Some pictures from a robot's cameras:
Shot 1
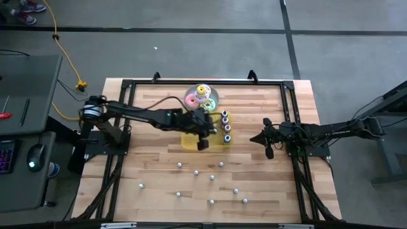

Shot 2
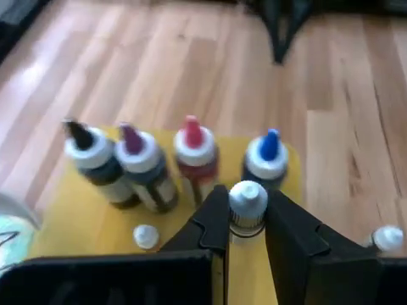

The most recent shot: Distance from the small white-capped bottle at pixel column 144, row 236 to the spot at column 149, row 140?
Approximately 0.08 metres.
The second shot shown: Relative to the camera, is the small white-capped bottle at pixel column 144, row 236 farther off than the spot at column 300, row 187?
No.
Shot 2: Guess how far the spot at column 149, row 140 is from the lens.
Approximately 0.20 metres.
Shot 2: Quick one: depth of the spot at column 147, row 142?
Approximately 0.20 metres.
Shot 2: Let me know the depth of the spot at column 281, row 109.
Approximately 0.33 metres.
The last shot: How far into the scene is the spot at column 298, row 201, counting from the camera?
Approximately 0.26 metres.
